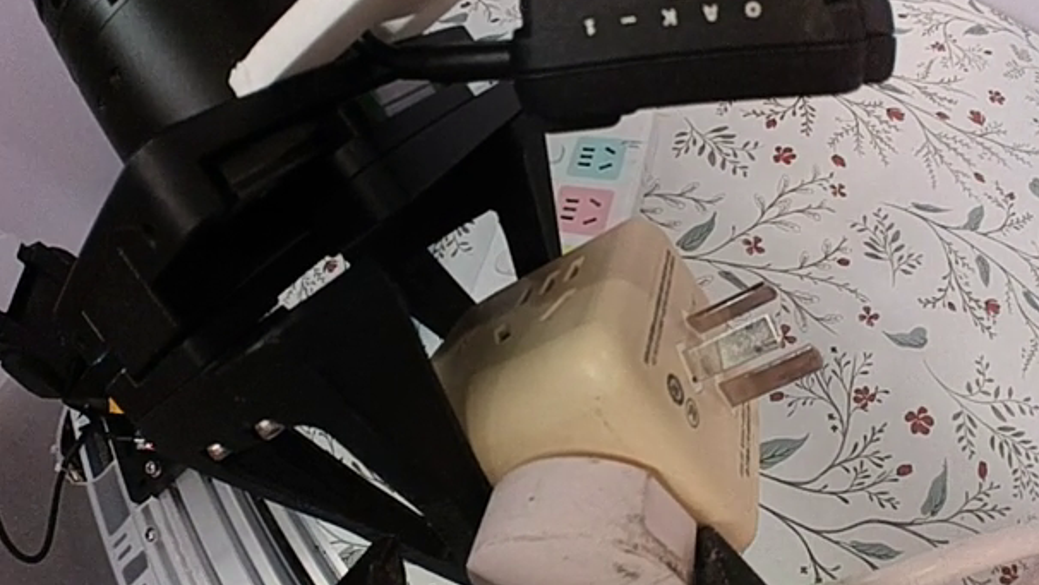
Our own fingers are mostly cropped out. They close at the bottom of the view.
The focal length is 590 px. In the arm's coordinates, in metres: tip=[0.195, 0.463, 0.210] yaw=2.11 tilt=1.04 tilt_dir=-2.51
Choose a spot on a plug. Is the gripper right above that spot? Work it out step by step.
Plug: at (600, 386)
Going straight down, the gripper lands at: (543, 561)
Error right in the picture ≈ 0.013 m
Error up in the picture ≈ 0.022 m
Picture right, in the arm's axes = (cos(yaw), sin(yaw)) = (cos(2.11), sin(2.11)) = (-0.513, 0.858)
Picture up, in the arm's axes = (-sin(yaw), cos(yaw)) = (-0.858, -0.513)
Move = error right * picture right + error up * picture up = 0.013 * (-0.513, 0.858) + 0.022 * (-0.858, -0.513) = (-0.026, 0.000) m
Goal = tip + move = (0.195, 0.463) + (-0.026, 0.000) = (0.169, 0.463) m
Length of the move = sqrt((-0.026)^2 + 0.000^2) = 0.026 m
Lined up (within 0.02 m)? 0.026 >= 0.02, so no
